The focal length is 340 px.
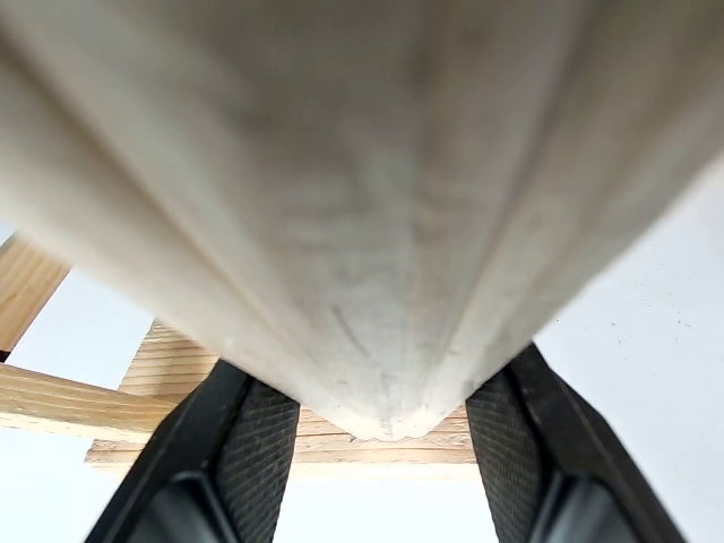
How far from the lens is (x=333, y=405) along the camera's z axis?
78 mm

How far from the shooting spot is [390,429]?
94 mm

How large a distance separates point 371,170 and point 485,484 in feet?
0.240

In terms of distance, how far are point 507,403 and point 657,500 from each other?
0.96 inches

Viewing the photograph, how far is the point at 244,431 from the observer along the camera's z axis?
0.062 m

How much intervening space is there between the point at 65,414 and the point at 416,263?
162 millimetres

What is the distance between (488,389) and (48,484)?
31.2 centimetres

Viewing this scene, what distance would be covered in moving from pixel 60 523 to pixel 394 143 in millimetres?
313

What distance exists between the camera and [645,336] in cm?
22.6

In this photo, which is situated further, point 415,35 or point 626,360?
point 626,360

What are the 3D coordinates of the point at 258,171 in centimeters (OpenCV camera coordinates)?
(-1.3, -1.3, 3.8)

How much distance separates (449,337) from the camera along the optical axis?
60 mm

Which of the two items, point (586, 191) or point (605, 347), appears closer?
point (586, 191)

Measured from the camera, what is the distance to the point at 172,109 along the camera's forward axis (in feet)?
0.112

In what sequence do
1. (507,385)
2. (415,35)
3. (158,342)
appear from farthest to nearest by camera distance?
(158,342), (507,385), (415,35)

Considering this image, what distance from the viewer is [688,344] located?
0.218m

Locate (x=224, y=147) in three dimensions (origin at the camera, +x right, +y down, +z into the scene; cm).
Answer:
(-1.6, -1.5, 3.6)

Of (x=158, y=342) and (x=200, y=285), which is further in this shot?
(x=158, y=342)

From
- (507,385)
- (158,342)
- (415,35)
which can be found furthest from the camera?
(158,342)

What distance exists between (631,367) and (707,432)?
0.158 feet

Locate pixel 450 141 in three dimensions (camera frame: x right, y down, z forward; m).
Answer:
(0.008, -0.016, 0.036)

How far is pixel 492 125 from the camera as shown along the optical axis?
0.036 m

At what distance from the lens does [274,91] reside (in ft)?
0.109
